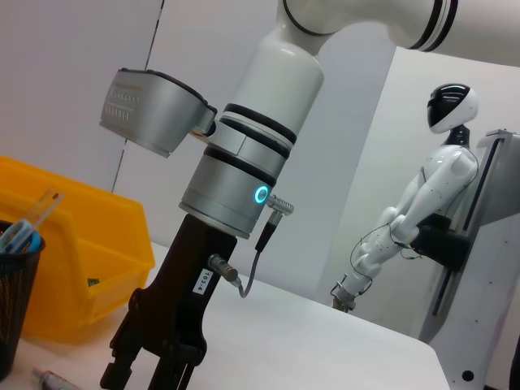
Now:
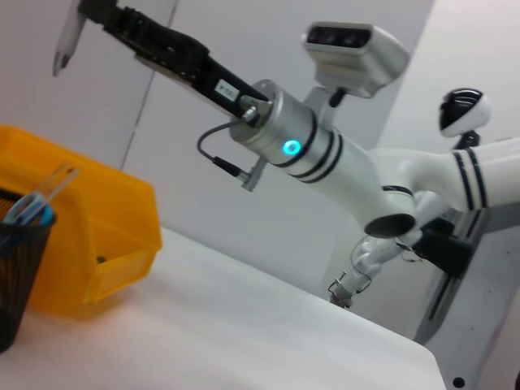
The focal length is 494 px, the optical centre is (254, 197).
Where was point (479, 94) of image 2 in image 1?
[466, 89]
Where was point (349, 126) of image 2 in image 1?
[335, 130]
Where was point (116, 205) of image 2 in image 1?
[106, 226]
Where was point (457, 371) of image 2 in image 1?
[465, 365]
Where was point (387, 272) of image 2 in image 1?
[387, 271]
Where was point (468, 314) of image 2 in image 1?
[471, 307]
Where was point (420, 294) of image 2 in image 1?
[422, 290]
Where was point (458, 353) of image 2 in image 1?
[464, 347]
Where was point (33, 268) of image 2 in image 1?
[24, 296]
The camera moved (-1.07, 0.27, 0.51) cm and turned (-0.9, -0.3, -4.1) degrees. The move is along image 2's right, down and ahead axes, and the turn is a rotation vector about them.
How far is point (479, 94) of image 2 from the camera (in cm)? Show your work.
In image 1: (466, 89)
Lens distortion: small
Corrected for the turn = (466, 89) rotated by (0.9, 0.3, 4.1) degrees = (477, 96)
Parallax in x = 477 - 479 = -2 px, too small to triangulate
Depth by eye: about 197.5 cm
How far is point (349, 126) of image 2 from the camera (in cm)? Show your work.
In image 1: (335, 130)
Lens distortion: small
Corrected for the turn = (335, 130) rotated by (0.9, 0.3, 4.1) degrees = (343, 128)
Parallax in x = 343 - 349 = -6 px, too small to triangulate
Depth by eye: about 80.4 cm
